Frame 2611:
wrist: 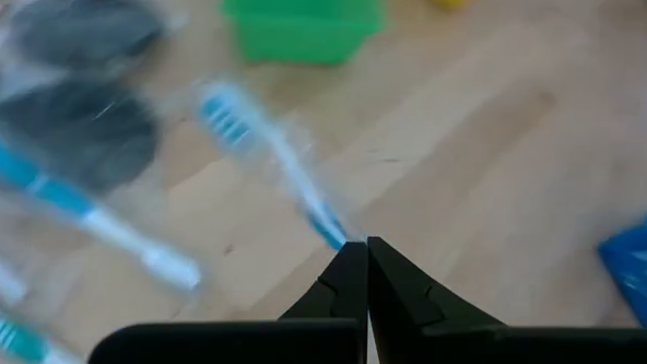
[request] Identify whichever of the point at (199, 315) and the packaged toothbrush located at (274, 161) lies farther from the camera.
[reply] The packaged toothbrush located at (274, 161) is further away.
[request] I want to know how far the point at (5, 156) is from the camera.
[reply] Somewhere near 21.7 cm.
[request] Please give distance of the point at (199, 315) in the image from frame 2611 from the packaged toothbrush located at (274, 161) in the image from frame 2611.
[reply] Estimated: 11.7 cm.
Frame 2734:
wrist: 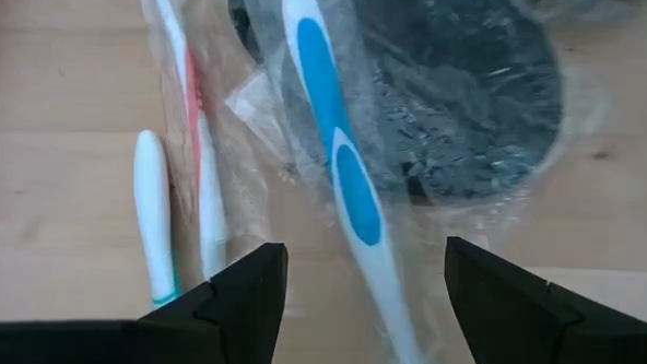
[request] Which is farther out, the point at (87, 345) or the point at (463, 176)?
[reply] My answer is the point at (463, 176).
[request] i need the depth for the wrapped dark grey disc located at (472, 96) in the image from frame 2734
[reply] Approximately 12.4 cm.
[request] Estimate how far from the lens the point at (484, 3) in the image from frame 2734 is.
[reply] About 12.6 cm.
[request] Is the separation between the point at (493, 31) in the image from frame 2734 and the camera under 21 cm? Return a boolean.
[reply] true
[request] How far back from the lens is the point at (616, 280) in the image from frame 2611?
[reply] About 28.6 cm from the camera.
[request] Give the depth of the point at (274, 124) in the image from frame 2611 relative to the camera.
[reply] Estimated at 27.7 cm.
